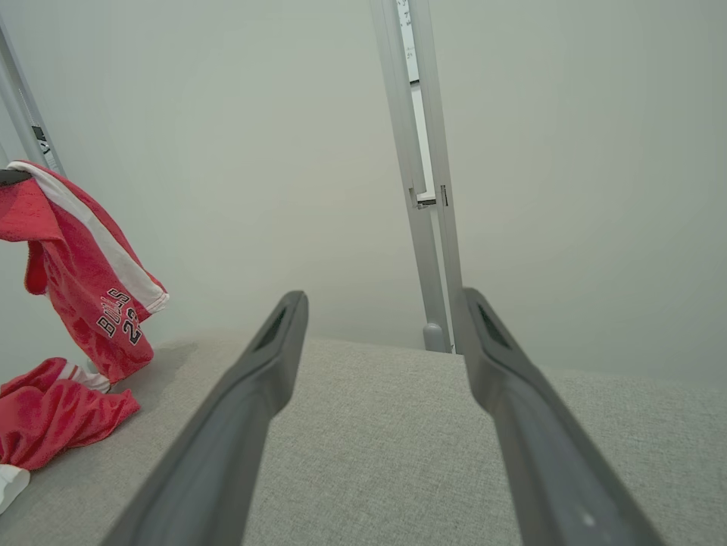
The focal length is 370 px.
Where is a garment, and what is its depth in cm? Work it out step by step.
Position in the image: (84, 270)
Endpoints: (32, 292), (108, 214)
Size in the image = sqrt((108 - 32)^2 + (292 - 214)^2) = 109 px
Physical size ≈ 12.2 cm
Distance = focal length * physical size / size in the image = 370 * 12.2 / 109 = 41.4 cm
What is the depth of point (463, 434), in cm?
29.2
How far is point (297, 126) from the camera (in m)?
0.691
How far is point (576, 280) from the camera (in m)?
0.573
